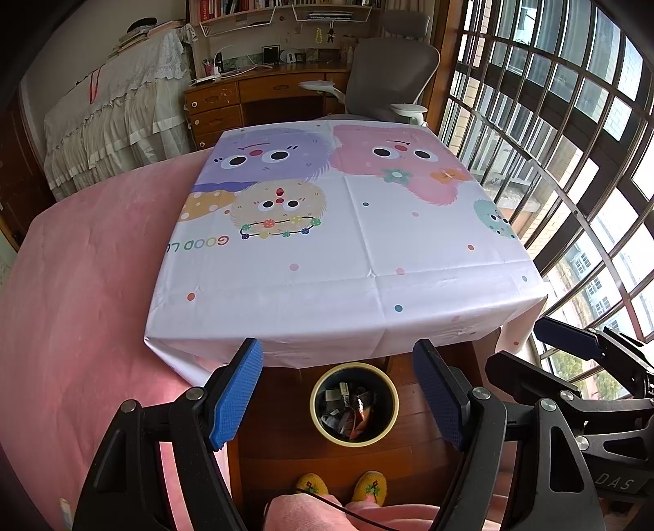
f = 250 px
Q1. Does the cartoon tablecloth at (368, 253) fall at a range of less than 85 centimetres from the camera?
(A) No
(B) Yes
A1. B

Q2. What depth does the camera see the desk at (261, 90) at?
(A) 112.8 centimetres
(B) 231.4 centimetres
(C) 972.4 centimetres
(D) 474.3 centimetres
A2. A

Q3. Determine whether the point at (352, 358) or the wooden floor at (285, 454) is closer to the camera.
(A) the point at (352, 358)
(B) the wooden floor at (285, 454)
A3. A

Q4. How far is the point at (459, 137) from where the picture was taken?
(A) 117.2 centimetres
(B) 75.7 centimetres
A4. A

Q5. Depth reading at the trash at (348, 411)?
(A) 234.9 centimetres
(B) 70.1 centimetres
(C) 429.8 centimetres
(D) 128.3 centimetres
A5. B

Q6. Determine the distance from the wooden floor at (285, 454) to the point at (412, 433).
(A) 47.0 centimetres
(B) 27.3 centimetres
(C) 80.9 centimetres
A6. A

